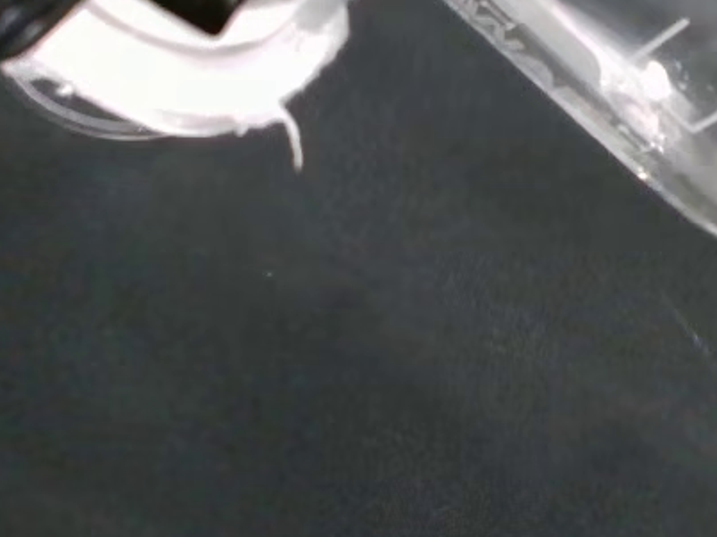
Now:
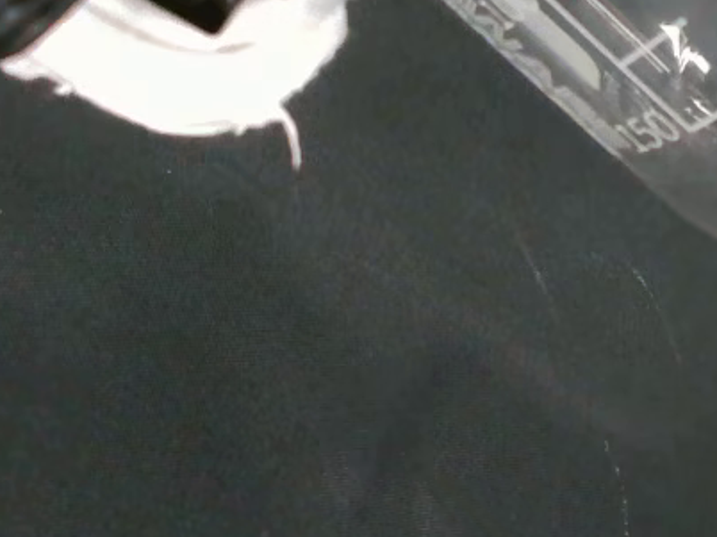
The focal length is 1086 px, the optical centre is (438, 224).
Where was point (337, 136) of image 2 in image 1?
[443, 217]
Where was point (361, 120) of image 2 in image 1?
[466, 198]
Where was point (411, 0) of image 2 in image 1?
[505, 74]
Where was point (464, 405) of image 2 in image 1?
[629, 490]
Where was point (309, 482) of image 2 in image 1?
out of view
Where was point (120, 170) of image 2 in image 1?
[222, 277]
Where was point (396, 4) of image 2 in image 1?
[490, 80]
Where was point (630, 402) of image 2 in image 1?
out of view
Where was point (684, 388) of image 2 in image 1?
out of view
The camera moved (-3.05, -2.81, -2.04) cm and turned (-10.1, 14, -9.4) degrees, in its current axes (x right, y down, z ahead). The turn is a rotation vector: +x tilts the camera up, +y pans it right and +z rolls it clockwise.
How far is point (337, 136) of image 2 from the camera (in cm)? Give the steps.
Same point in image 1: (443, 217)
Lens distortion: small
With the camera's turn undone = (443, 217) rotated by (10.1, -14, 9.4) degrees = (188, -1)
Shift in x = 188 - 337 = -149 px
Pixels from centre = 188 - 438 = -250 px
Depth = (focal length · move right - pixels from centre · move ahead) / shift = (1086 · (-3.05) - (-250) · (-2.04)) / (-149) = (-3312.3 - 510) / (-149) = -3822.3 / (-149) = 25.7 cm
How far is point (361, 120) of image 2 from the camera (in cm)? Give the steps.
Same point in image 1: (466, 198)
Lens distortion: small
With the camera's turn undone = (466, 198) rotated by (10.1, -14, 9.4) degrees = (216, -17)
Shift in x = 216 - 361 = -145 px
Pixels from centre = 216 - 438 = -222 px
Depth = (focal length · move right - pixels from centre · move ahead) / shift = (1086 · (-3.05) - (-222) · (-2.04)) / (-145) = (-3312.3 - 452.88) / (-145) = -3765.18 / (-145) = 26.0 cm
